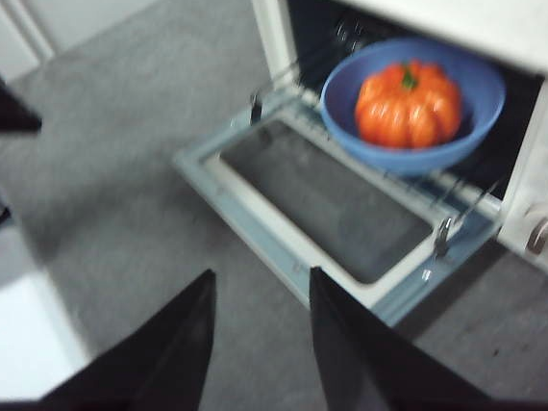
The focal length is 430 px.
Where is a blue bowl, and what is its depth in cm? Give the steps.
Location: (480, 83)
Endpoints: (328, 78), (488, 131)
Size in the image = √((488 − 328)² + (131 − 78)²) = 169 px
Real size ≈ 13.5 cm
Depth = focal length × real size / size in the image = 430 × 13.5 / 169 = 34.3 cm
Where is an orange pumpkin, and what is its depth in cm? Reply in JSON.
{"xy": [408, 107], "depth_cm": 32.5}
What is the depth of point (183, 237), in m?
0.47
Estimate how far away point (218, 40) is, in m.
0.69
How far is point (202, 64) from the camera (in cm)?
66.1
